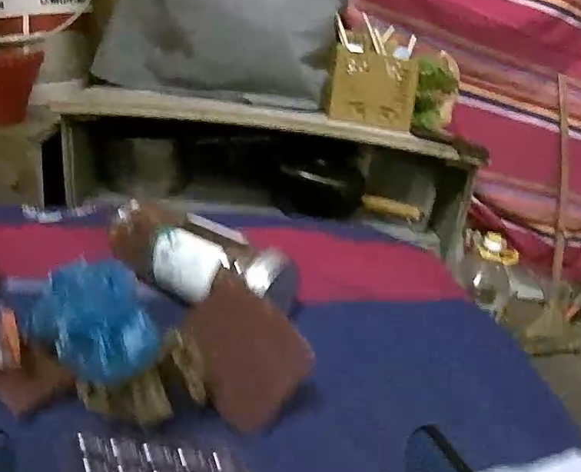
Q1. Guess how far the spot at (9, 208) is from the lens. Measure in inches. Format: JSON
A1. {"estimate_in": 16.3}

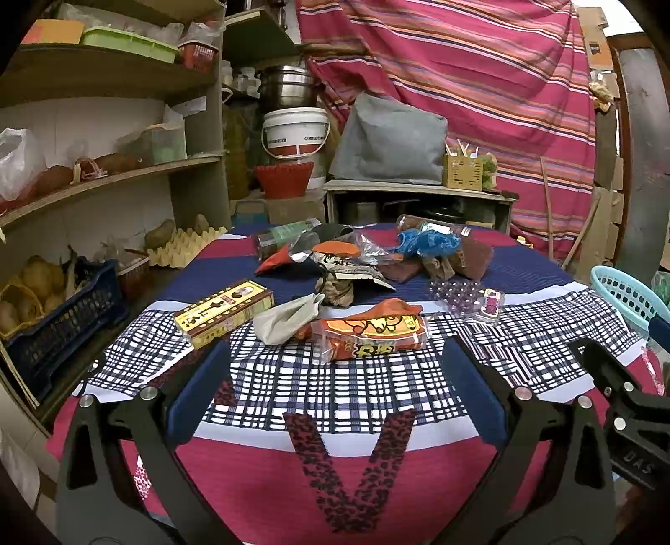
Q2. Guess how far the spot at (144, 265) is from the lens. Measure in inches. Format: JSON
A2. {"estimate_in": 20.0}

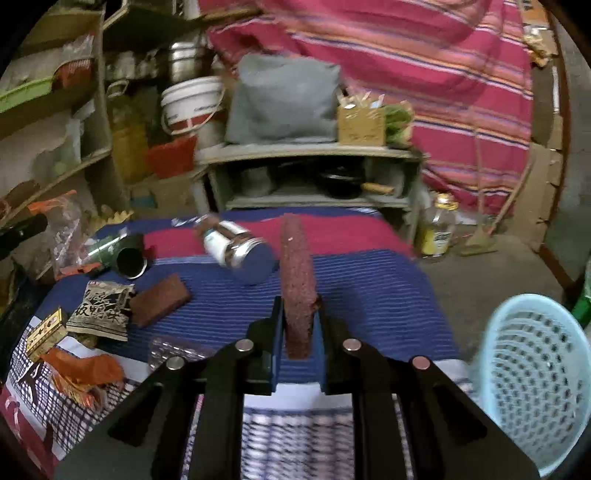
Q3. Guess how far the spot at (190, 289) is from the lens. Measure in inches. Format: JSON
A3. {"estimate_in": 11.1}

